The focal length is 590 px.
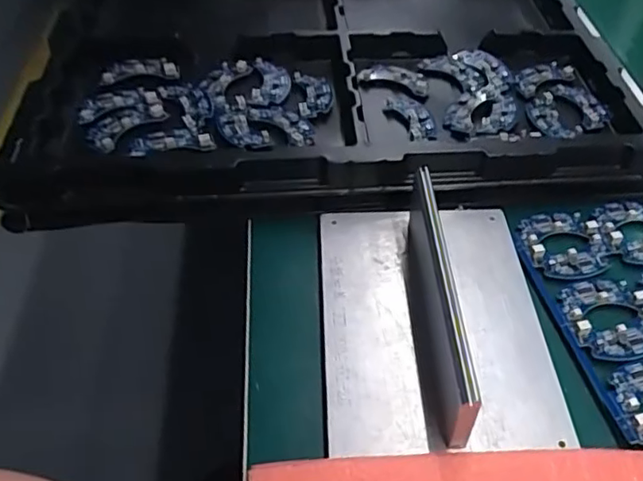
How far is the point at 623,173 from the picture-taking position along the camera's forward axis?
44.6cm

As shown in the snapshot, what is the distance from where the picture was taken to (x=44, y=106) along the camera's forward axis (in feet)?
1.570

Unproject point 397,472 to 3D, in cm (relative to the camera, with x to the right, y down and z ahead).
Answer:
(3.9, 11.9, 29.6)

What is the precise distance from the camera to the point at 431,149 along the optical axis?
0.435 m

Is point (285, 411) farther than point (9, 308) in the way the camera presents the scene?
No

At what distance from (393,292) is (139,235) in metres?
0.195

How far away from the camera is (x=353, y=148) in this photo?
0.432 m

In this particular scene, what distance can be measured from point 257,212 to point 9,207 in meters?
0.165

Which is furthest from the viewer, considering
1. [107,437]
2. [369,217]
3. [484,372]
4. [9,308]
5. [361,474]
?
[107,437]

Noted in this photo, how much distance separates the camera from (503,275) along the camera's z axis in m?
0.390

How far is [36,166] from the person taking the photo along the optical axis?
433 millimetres

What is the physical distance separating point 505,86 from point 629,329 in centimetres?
25.7

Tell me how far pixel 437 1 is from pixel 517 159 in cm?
30.6

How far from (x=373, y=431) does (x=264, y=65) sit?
1.136 ft

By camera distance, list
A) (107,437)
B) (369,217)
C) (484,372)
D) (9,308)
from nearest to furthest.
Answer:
(484,372)
(369,217)
(9,308)
(107,437)

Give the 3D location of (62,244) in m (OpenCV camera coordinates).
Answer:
(-0.186, 0.004, 0.459)

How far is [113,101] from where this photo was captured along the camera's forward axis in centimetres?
50.3

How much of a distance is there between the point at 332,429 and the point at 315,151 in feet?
0.660

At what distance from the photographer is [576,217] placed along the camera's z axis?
0.437 m

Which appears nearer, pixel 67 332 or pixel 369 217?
pixel 369 217

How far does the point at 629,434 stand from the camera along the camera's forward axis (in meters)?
0.316

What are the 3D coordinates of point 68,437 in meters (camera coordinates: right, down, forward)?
(-0.219, 0.174, 0.546)

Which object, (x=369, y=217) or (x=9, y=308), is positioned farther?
(x=9, y=308)
